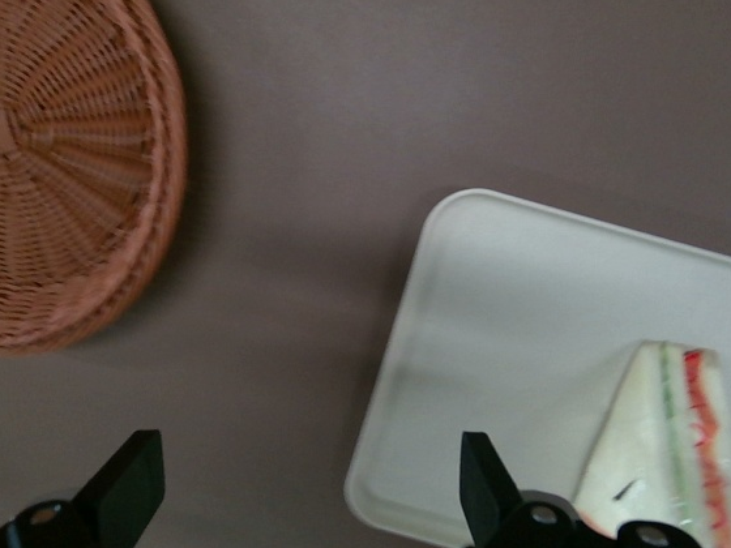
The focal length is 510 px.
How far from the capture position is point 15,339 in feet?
1.068

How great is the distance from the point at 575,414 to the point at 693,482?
0.253ft

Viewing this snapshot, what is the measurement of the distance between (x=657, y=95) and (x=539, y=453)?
9.98 inches

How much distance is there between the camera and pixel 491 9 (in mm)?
309

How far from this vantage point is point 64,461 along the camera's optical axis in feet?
1.330

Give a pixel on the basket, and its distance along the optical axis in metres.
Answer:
(25, 166), 0.337 metres

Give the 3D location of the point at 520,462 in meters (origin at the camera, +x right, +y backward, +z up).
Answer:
(0.114, -0.375, -0.139)

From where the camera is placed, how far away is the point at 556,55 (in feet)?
1.026

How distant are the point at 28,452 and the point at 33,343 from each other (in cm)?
14.6

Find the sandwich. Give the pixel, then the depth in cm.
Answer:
[663, 439], 33.4 cm

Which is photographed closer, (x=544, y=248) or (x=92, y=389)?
(x=544, y=248)

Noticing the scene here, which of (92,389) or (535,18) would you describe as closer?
(535,18)

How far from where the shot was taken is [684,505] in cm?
31.2

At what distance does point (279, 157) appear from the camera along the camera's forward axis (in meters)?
0.337

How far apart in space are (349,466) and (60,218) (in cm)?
27.6

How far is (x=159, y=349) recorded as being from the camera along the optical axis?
0.376 meters

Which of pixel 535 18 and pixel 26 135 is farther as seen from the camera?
pixel 26 135

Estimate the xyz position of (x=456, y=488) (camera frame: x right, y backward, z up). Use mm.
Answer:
(68, -382, -162)

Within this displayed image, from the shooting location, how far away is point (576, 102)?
12.51 inches
